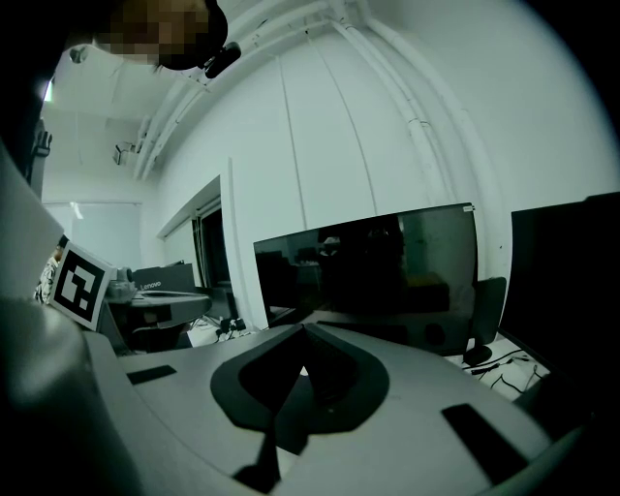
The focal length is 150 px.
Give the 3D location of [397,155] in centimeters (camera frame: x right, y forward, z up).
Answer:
(34.8, 45.6, 37.6)

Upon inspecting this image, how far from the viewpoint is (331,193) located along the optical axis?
0.584 m

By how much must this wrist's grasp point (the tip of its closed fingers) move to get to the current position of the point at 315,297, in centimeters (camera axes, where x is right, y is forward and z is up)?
(2.6, 29.1, -7.6)

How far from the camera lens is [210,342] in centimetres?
61.4

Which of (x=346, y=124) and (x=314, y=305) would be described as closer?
(x=314, y=305)

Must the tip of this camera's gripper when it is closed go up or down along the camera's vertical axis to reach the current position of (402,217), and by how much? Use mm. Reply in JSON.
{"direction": "up", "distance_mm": 127}

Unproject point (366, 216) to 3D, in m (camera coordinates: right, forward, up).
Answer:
(0.225, 0.533, 0.137)

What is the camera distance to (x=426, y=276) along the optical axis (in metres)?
0.266

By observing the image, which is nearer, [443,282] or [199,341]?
[443,282]

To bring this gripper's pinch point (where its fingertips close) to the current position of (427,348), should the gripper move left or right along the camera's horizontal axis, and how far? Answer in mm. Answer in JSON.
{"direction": "right", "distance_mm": 304}

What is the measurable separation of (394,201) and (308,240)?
1.226ft

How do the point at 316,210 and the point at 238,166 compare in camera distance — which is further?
the point at 238,166

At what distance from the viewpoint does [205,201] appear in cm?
118.1

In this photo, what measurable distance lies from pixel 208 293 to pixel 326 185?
3.273 feet

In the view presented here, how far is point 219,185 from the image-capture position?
3.227 ft

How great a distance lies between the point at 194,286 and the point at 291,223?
65.7 cm

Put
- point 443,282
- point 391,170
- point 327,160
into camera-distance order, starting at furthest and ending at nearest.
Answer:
point 327,160 > point 391,170 > point 443,282

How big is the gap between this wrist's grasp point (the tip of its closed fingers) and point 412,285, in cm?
29.7

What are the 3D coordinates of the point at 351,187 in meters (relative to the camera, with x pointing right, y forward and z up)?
(0.173, 0.548, 0.260)

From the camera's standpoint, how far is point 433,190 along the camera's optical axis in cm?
35.5

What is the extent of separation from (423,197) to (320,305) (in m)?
0.528

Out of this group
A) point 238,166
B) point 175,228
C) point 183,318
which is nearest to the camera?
point 183,318

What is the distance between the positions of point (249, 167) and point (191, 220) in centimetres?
115.3

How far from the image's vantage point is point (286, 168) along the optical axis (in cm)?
66.1

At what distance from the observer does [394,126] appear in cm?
43.9

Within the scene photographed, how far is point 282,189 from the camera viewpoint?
2.235 ft

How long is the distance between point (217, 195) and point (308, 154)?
954 millimetres
